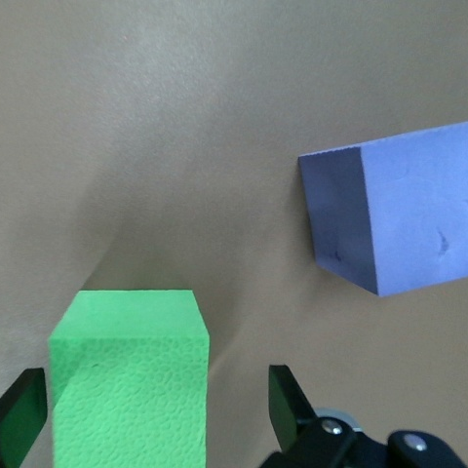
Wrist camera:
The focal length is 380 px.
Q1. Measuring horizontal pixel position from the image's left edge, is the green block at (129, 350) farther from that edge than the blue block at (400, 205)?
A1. No.

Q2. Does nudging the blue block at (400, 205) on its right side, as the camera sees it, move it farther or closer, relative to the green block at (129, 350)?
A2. Closer.

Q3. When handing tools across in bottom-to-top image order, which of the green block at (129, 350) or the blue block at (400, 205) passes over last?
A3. The blue block.

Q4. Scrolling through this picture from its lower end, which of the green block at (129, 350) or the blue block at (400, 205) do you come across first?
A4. The green block.

